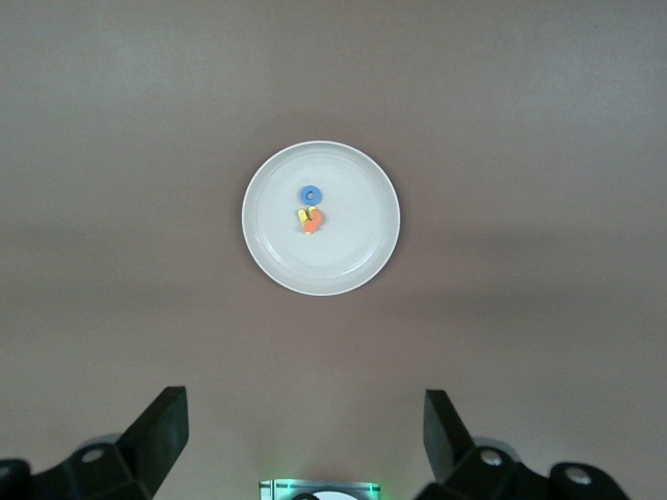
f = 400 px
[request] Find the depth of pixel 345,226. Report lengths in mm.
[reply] 525 millimeters or so.
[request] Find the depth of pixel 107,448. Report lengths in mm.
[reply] 109 millimeters or so.
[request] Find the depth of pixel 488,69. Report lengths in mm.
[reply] 476 millimeters or so.
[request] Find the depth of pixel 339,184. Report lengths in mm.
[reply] 509 millimeters or so.
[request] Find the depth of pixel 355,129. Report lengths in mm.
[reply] 497 millimeters or so.
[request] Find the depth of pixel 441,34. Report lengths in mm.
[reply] 466 millimeters or so.
